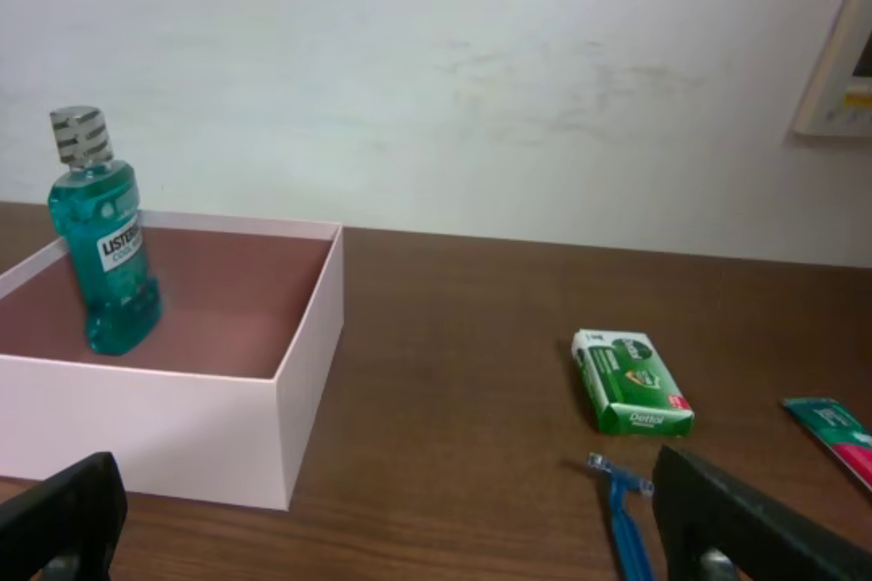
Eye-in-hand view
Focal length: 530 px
- If the teal mouthwash bottle seen at 94,194 is struck on the side facing toward the green packet seen at 635,396, which way does it get knocked from the camera's view, right or left?
- Left.
- So that the arms' paths don't cross, which object should the right-hand arm in the image handle, the teal mouthwash bottle seen at 94,194 or the green packet seen at 635,396?
- The green packet.
- If a gradient fades the image to black at its top edge, which of the green packet seen at 635,396 or the teal mouthwash bottle seen at 94,194 would be dimmed more?
- The teal mouthwash bottle.
